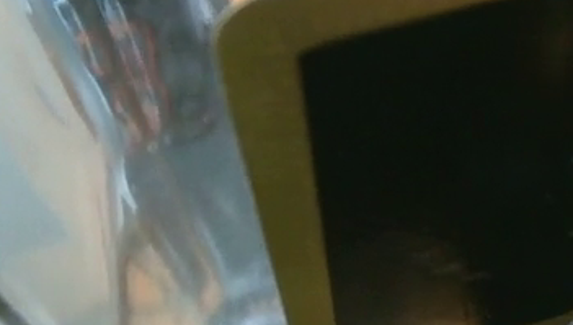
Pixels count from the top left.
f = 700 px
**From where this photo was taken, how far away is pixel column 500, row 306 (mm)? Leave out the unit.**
73

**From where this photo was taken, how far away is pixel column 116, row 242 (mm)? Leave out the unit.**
64

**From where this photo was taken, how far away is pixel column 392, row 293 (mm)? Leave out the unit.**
67

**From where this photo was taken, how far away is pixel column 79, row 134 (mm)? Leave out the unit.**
57

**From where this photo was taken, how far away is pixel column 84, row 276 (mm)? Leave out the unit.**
66

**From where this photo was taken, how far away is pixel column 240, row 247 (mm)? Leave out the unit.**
62

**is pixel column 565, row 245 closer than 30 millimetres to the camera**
No

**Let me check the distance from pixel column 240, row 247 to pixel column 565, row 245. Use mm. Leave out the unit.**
31

